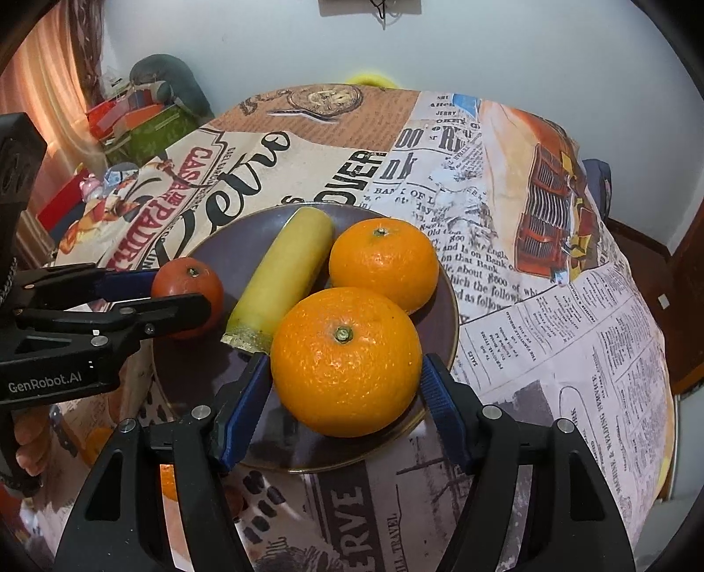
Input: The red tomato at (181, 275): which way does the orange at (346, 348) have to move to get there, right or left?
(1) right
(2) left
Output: 2
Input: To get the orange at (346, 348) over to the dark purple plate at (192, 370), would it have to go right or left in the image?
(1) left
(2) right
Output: 1
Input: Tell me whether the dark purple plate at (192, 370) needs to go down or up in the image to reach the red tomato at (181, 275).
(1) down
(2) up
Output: 2
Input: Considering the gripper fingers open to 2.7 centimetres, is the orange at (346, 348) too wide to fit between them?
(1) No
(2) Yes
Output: 2
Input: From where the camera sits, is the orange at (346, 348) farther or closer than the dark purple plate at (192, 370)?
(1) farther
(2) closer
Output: 2
